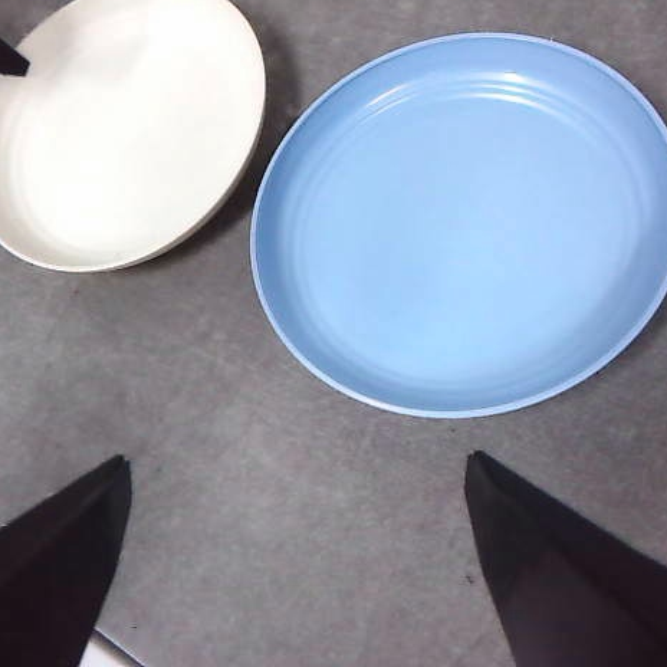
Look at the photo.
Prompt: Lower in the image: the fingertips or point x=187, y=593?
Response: point x=187, y=593

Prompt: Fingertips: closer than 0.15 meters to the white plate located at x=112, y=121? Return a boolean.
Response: false

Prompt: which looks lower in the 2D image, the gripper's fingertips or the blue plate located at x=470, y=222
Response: the gripper's fingertips

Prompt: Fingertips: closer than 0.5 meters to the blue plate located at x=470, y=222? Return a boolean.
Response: true

